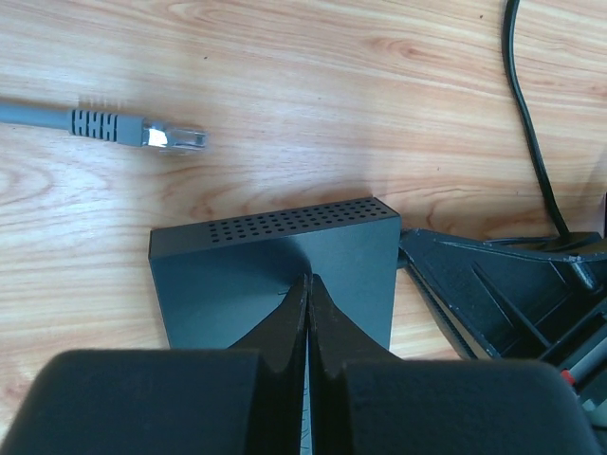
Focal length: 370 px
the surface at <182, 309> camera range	14.0cm
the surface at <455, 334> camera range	18.5cm
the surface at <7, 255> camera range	13.3cm
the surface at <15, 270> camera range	13.6cm
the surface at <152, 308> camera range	16.2cm
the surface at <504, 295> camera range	17.2cm
